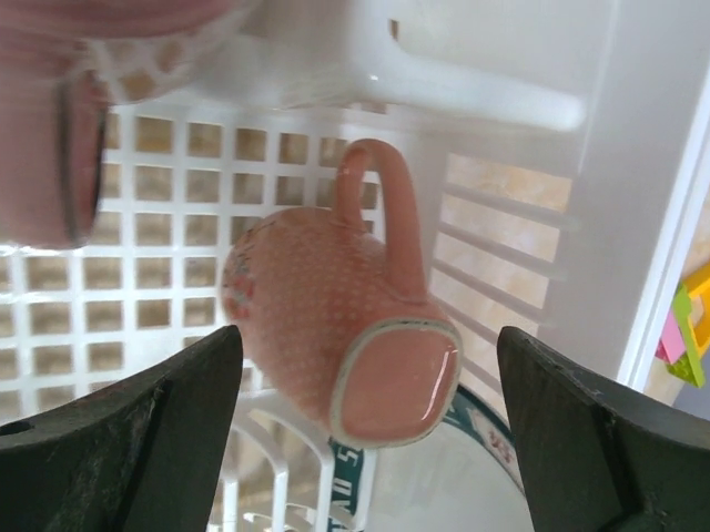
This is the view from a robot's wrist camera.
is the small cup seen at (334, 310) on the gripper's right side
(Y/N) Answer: N.
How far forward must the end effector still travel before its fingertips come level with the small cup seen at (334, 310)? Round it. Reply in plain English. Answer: 1 cm more.
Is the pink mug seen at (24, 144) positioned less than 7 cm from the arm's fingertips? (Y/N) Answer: N.
